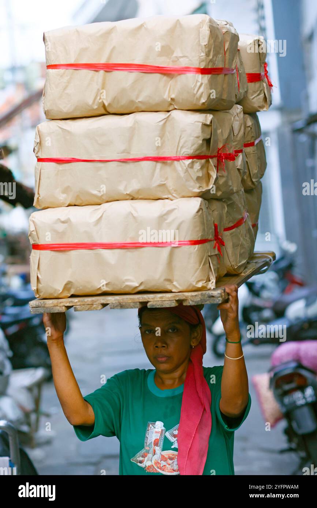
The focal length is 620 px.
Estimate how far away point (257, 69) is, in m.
2.883
